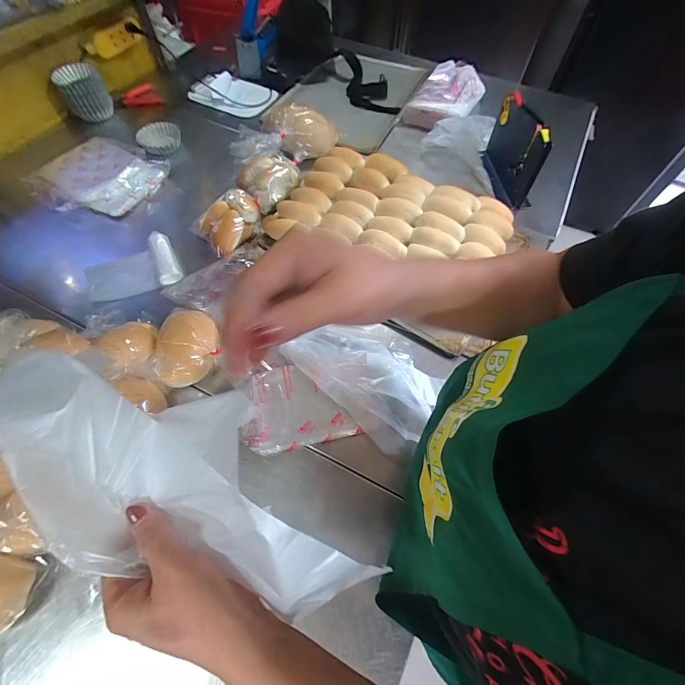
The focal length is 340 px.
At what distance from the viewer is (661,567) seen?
13.1cm

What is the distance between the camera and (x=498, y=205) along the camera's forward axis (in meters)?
0.662

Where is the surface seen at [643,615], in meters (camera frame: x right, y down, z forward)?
(0.120, 0.108, 0.127)

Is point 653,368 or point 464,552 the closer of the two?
point 653,368

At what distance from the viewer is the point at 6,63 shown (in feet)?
2.534

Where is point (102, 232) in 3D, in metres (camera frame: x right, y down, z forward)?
(-0.490, -0.223, 0.717)

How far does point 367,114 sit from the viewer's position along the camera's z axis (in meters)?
0.936

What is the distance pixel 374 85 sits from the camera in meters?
0.929

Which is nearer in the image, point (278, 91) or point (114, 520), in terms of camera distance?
point (114, 520)

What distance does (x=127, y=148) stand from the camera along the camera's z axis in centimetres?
79.0

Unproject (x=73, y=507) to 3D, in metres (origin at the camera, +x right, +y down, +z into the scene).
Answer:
(-0.179, 0.111, 0.227)

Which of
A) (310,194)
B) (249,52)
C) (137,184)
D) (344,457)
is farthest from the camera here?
(249,52)

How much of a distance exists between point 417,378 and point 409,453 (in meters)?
0.125

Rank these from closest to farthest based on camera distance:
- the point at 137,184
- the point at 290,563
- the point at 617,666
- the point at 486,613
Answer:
1. the point at 617,666
2. the point at 486,613
3. the point at 290,563
4. the point at 137,184

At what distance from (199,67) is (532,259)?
4.065 ft

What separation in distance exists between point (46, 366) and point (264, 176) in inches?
22.67

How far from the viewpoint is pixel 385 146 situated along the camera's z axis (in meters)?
0.884

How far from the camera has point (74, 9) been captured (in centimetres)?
77.3

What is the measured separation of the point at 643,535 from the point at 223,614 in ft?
0.771

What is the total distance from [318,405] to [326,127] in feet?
2.119

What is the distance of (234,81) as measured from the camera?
94.9cm

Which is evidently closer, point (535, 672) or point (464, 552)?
point (535, 672)

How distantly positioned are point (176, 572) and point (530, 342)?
28.9 cm
